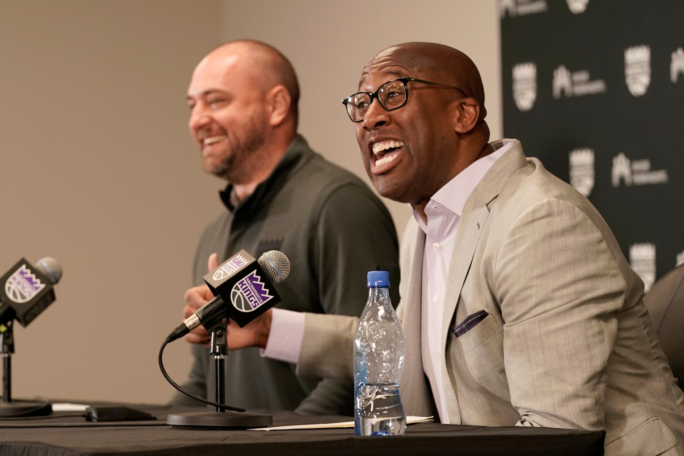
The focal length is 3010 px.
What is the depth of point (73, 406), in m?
6.048
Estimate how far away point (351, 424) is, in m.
5.382
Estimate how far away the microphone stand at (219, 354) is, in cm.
538.9
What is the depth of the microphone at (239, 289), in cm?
541.8
